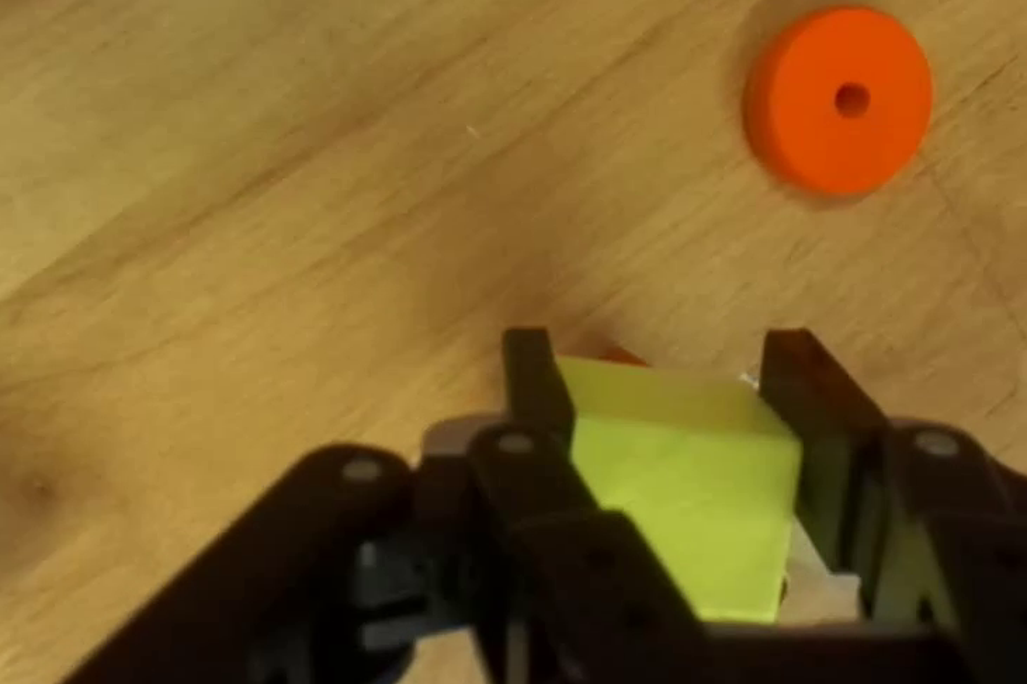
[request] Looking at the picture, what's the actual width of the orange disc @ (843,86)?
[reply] 3.7 cm
